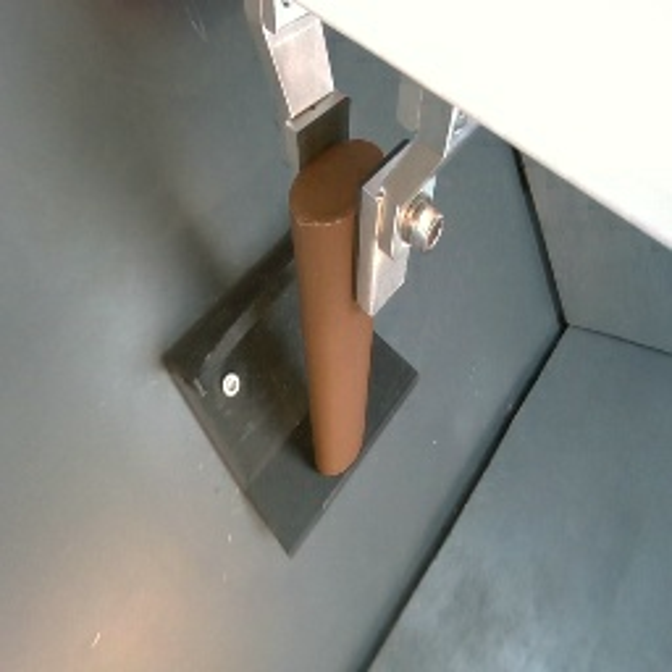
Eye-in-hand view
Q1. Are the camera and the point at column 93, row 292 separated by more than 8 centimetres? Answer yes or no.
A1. yes

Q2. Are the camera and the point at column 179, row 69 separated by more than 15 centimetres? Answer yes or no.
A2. yes

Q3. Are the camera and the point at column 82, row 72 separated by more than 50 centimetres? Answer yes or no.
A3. no

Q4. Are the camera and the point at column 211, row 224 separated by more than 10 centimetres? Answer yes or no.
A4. yes

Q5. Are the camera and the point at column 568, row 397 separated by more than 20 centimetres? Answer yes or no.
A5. yes

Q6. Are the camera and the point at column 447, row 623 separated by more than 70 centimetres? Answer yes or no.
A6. no

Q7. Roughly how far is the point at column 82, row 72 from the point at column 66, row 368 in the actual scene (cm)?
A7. roughly 11.0 centimetres

